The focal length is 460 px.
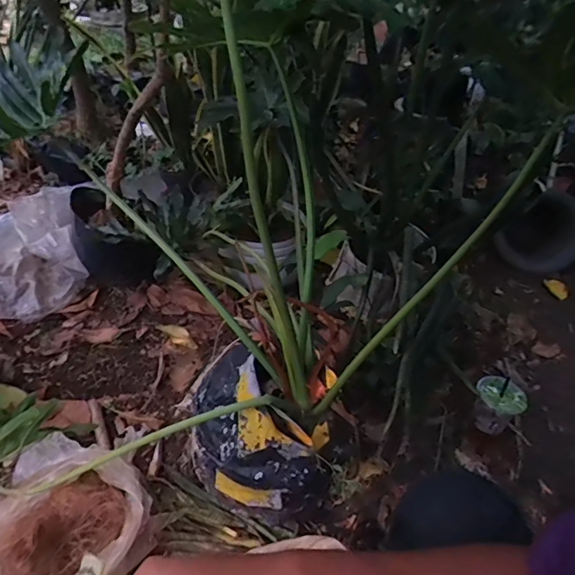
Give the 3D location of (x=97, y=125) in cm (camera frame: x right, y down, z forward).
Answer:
(-67.8, -57.7, 163.6)

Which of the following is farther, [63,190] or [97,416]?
[63,190]

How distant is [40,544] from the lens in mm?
635

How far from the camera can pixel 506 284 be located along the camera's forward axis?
1.290 m

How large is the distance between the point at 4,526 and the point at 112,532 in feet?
0.503

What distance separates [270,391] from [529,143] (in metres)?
0.966

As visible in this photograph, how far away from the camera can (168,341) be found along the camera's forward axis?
3.650ft

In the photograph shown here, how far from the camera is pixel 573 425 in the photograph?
98.5 cm

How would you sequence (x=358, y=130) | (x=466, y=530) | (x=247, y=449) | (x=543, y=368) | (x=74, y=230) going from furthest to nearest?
(x=358, y=130), (x=74, y=230), (x=543, y=368), (x=247, y=449), (x=466, y=530)

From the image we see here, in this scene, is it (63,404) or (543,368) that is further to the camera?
(543,368)

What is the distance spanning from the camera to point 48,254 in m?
1.176

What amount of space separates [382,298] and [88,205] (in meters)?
0.778

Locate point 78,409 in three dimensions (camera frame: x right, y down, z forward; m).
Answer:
(-0.419, 0.245, 0.918)

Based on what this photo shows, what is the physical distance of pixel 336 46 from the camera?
112.5 cm

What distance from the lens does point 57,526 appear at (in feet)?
2.132

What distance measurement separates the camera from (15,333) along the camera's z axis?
3.589ft

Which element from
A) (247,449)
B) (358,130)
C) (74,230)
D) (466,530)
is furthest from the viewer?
(358,130)

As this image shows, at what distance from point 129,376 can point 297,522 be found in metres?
0.474

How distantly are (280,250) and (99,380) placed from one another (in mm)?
498

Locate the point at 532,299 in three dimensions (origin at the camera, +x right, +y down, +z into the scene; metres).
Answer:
(0.671, 0.032, 1.256)

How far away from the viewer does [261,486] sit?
702mm

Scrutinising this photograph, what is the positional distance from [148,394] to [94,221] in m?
0.491

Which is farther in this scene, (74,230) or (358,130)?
(358,130)
